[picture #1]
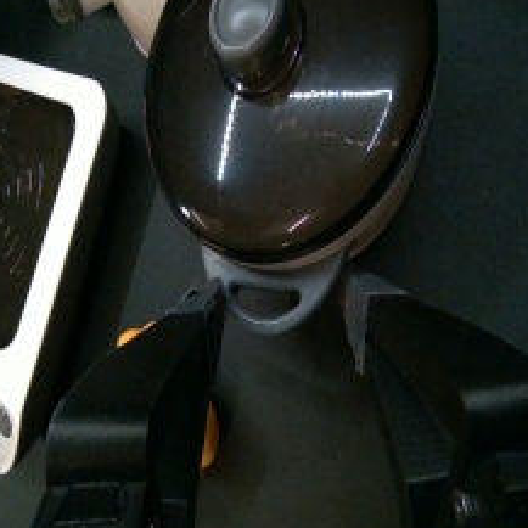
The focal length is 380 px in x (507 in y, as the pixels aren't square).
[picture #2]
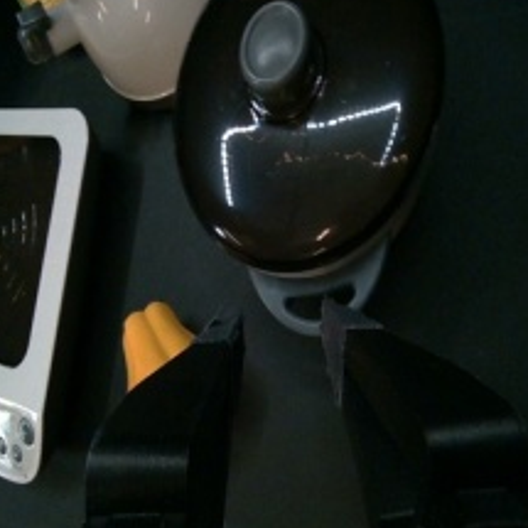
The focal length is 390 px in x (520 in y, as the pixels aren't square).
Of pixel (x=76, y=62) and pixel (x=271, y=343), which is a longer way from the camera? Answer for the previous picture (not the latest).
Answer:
pixel (x=76, y=62)
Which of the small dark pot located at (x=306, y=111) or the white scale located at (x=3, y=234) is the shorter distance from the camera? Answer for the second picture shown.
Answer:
small dark pot
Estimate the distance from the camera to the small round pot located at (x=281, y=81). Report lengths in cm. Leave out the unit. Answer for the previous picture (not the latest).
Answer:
10.5
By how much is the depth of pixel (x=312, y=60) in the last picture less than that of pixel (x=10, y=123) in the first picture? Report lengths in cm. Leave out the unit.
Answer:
9.6
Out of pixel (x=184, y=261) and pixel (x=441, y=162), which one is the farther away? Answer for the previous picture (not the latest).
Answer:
pixel (x=184, y=261)
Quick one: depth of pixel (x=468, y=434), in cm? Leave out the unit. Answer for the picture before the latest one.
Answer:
7.2
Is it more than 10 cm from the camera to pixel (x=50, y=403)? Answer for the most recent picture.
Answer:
Yes
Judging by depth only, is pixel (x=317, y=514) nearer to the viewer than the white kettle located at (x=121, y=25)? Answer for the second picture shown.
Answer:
Yes
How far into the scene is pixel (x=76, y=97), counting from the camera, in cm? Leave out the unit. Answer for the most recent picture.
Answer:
29.6
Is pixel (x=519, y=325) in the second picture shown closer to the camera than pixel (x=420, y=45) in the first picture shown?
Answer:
No
